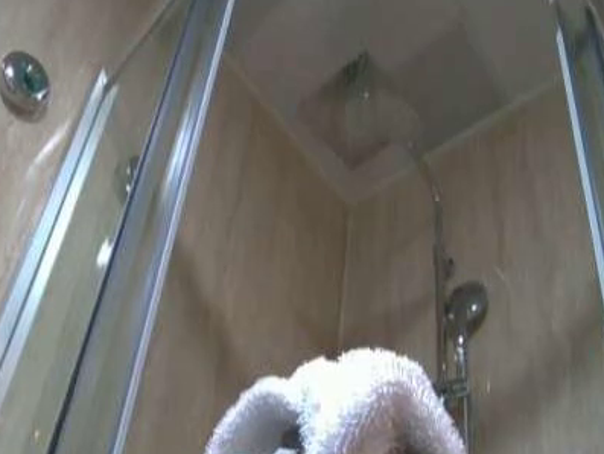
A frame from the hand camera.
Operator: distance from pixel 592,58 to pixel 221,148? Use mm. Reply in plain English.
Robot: Pixel 592,58 and pixel 221,148 sit about 907 mm from each other.
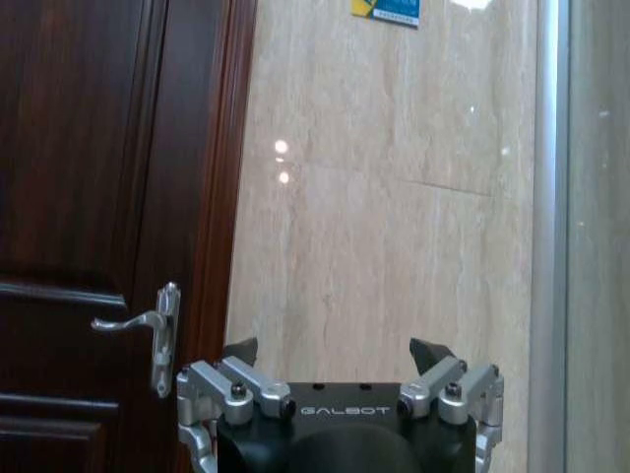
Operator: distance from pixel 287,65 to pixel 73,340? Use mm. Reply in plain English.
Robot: Pixel 287,65 and pixel 73,340 sit about 509 mm from each other.
